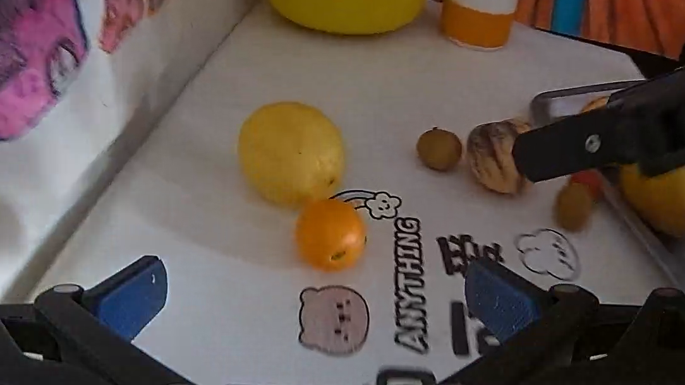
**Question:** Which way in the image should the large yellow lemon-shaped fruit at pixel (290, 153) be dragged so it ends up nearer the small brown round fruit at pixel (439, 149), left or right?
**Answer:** Right.

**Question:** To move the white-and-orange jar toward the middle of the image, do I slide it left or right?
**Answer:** Left.

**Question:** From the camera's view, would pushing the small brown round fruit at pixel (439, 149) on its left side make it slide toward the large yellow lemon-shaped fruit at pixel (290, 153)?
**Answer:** No.

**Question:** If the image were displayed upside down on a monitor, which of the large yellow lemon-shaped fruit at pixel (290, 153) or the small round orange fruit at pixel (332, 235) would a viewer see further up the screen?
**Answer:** The small round orange fruit.

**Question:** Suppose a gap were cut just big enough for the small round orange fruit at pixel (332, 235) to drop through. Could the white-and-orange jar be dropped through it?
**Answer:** No.

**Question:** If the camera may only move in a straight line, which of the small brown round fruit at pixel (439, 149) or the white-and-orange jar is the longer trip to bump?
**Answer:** The white-and-orange jar.

